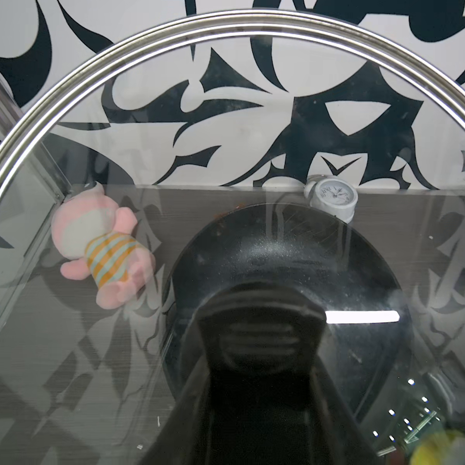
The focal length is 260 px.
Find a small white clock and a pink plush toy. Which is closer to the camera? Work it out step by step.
Small white clock: at (334, 197), depth ≈ 50.4 cm
Pink plush toy: at (102, 249), depth ≈ 40.7 cm
Comparison: 40.7 < 50.4
Closer: pink plush toy
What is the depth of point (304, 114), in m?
0.47
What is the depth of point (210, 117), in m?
0.47
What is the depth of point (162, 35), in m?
0.14
